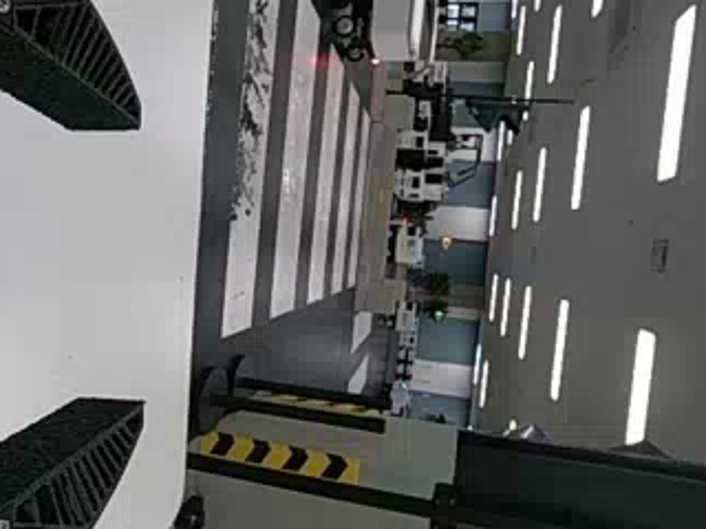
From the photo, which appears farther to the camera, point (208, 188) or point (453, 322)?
point (453, 322)

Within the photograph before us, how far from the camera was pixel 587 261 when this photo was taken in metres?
5.405

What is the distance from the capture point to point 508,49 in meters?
13.143

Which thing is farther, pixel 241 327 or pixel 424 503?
pixel 241 327

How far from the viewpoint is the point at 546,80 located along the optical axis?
8.478m

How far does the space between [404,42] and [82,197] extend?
416.8cm

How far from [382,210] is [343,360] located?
97.44 inches

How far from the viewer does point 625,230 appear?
447.2 centimetres

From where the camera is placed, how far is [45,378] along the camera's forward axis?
370mm

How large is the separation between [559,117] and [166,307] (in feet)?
26.004

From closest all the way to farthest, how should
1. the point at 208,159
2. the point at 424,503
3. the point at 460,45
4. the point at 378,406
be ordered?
the point at 424,503, the point at 208,159, the point at 378,406, the point at 460,45

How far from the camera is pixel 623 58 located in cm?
499.8

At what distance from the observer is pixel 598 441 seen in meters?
4.509

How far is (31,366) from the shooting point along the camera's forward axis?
356mm

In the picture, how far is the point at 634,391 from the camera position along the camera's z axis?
384.4cm

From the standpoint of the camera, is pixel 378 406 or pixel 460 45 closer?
pixel 378 406

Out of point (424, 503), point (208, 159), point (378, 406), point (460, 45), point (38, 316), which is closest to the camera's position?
point (38, 316)

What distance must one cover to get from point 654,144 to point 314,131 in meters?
2.775

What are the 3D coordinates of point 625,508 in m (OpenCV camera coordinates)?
(0.754, 0.679, 1.376)

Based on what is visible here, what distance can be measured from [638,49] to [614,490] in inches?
179.39

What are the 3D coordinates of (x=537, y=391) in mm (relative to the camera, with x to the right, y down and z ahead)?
(2594, 1800, 6956)

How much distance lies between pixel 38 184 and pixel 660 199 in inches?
172.76

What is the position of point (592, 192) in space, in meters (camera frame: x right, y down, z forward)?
(2.680, -0.809, 5.547)
